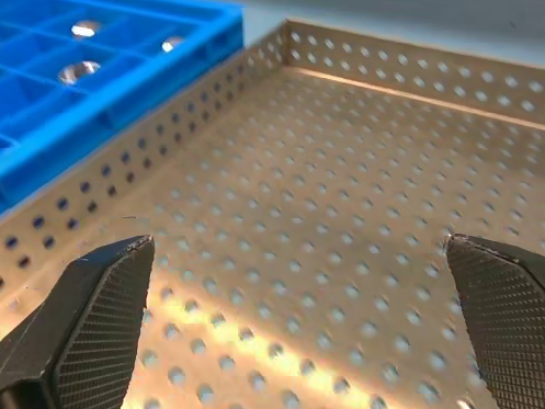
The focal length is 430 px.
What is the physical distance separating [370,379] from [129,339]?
0.145m

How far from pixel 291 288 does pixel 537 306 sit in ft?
0.538

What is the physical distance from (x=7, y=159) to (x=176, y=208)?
100 mm

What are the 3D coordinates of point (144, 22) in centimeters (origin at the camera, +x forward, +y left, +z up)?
(39.3, 11.9, 16.9)

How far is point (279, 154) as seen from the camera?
1.041 feet

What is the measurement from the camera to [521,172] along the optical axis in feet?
0.970

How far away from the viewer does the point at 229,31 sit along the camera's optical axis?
1.189ft

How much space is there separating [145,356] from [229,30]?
272 millimetres

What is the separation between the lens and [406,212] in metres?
0.273

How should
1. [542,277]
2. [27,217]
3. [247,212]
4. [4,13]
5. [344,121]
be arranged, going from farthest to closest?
[4,13], [344,121], [247,212], [27,217], [542,277]

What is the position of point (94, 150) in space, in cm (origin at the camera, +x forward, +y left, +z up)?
(27.5, 11.5, 3.5)

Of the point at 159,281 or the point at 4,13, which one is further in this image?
the point at 4,13

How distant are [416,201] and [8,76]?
0.324 m

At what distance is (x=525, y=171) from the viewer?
0.296 metres

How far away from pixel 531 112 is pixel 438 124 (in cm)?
6.4

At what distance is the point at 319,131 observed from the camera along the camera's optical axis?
0.335 m

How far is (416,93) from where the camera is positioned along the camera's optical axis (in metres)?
0.355

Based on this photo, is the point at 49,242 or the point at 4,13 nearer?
the point at 49,242

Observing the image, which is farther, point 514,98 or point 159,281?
point 514,98

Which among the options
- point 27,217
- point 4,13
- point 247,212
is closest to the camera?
point 27,217

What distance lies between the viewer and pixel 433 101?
1.144 feet

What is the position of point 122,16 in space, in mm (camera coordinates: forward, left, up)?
(406, 144, 180)

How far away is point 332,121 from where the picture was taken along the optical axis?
343 mm
